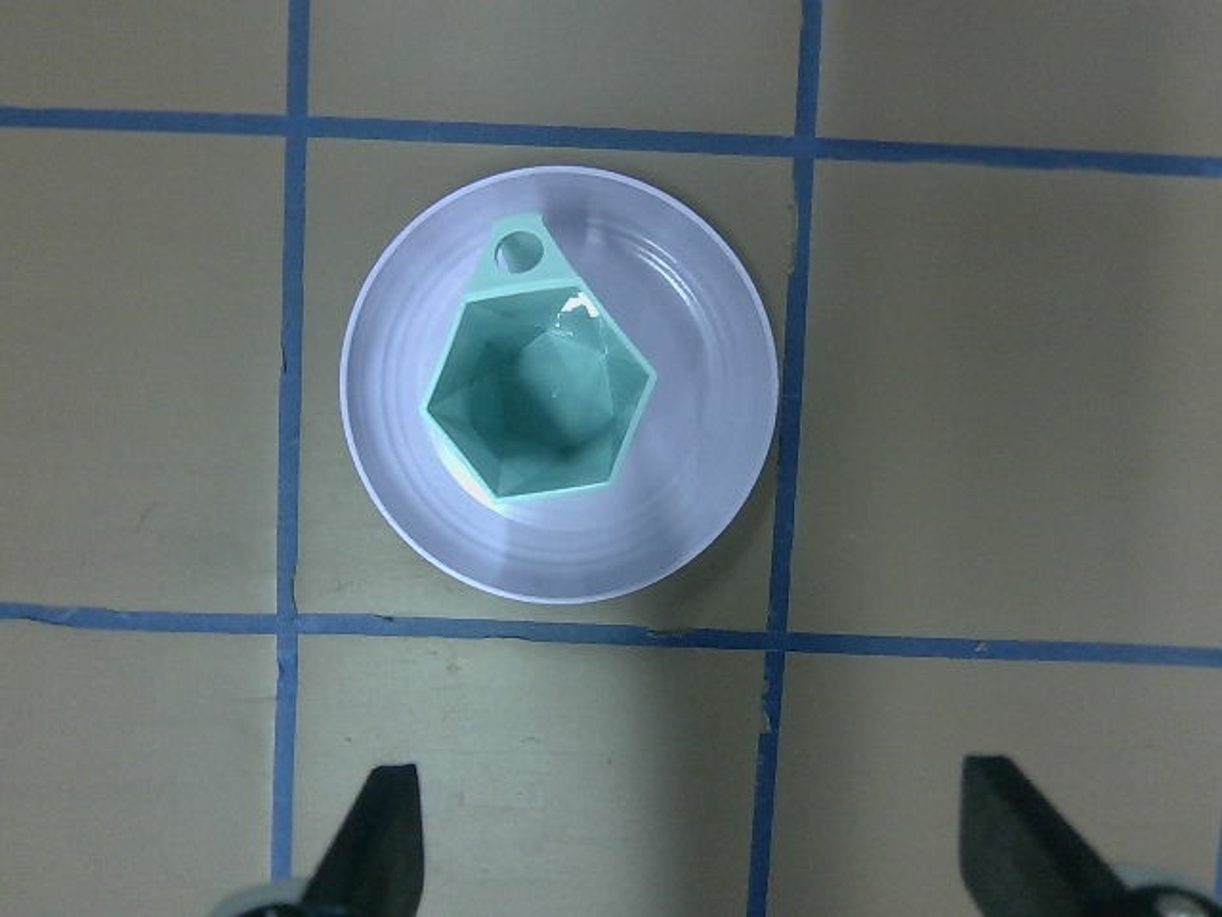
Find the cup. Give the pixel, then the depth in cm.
535,402, 42.8 centimeters
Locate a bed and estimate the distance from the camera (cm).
not in frame
